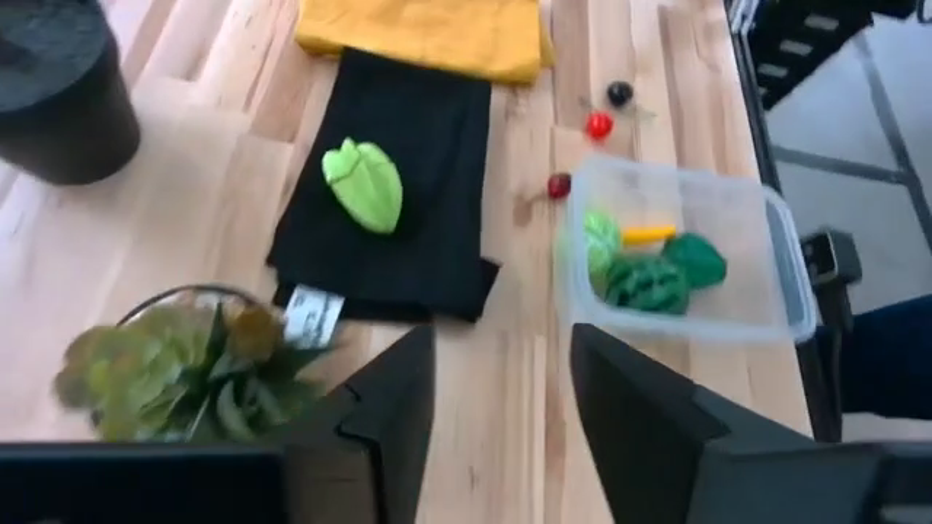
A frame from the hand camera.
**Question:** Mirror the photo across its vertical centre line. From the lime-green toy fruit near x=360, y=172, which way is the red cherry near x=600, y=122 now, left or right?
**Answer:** left

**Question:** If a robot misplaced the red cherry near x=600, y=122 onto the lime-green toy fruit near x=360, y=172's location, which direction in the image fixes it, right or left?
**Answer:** right

